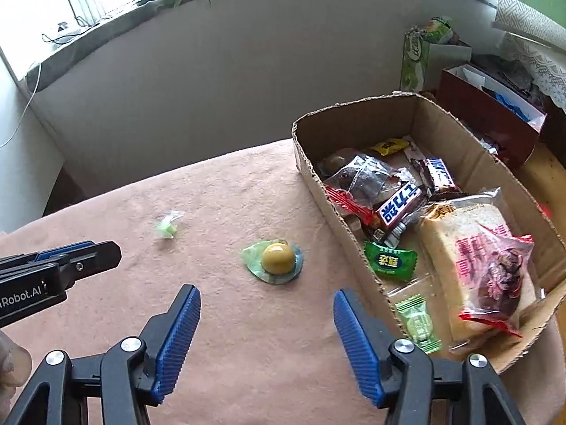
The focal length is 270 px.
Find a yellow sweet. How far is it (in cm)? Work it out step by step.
Pixel: (278, 256)
Endpoints: (260, 258), (295, 258)
Apparent size = 295 - 260 = 35 px
Real size ~ 2.9 cm
Distance = focal length * real size / apparent size = 270 * 2.9 / 35 = 22.4 cm
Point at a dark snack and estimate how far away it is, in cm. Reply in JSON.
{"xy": [436, 177], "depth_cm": 21.8}
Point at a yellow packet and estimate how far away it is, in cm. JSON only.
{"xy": [391, 145], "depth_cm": 27.5}
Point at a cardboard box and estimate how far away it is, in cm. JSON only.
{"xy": [364, 122], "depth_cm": 27.2}
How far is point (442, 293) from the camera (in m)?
0.18
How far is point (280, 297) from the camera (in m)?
0.22
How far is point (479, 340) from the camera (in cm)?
13.4
